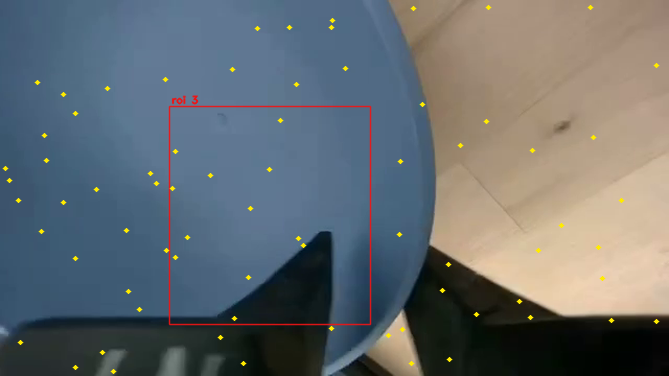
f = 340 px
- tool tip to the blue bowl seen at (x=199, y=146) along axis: 56mm
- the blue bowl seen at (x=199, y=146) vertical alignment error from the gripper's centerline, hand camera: Up 22mm
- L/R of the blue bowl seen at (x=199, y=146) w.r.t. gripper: Left
